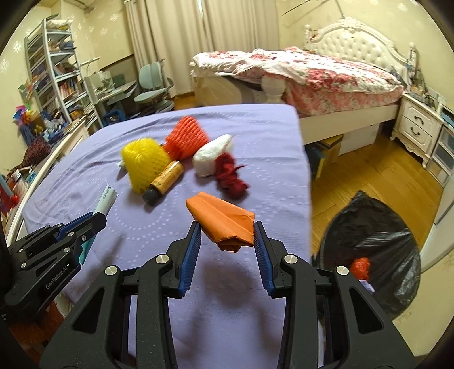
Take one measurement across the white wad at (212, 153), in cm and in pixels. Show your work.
Actual size ≈ 7.5 cm
Opposite edges: (196, 173), (229, 134)
Size in the image = √((229 − 196)² + (173 − 134)²) = 51 px
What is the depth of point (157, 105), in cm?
226.4
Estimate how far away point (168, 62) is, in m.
2.13
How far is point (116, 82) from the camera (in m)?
2.00
